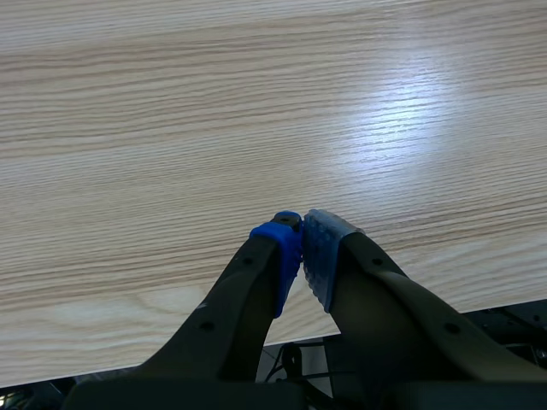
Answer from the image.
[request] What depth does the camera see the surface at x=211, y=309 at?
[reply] about 2.8 in
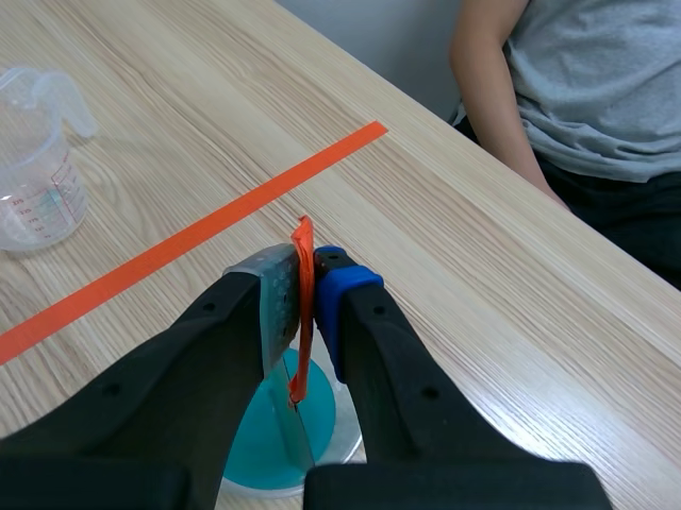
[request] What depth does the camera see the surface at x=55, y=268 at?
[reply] about 11.9 in
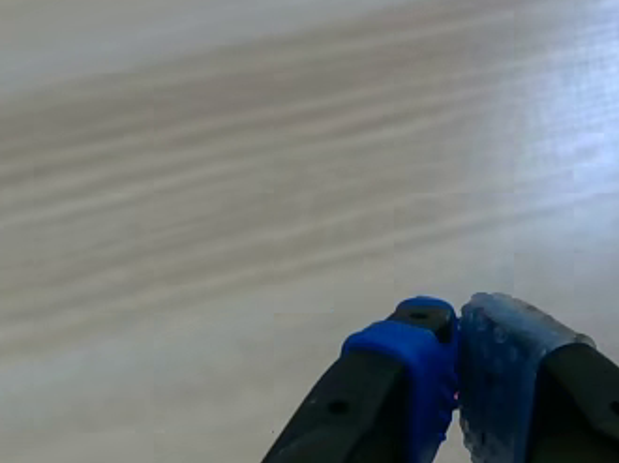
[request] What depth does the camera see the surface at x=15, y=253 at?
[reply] about 8.8 in
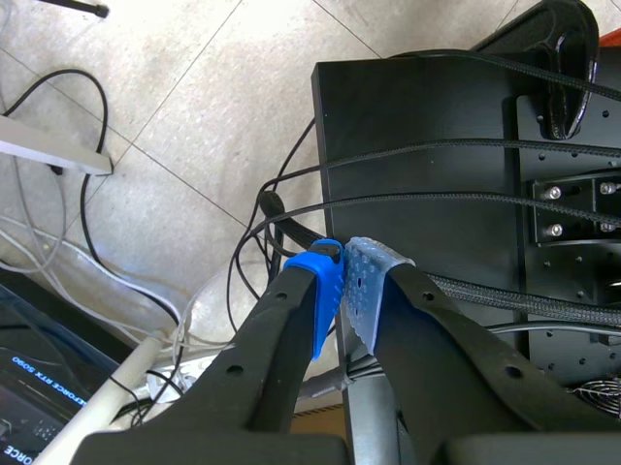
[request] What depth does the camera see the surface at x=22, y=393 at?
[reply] about 26.0 in
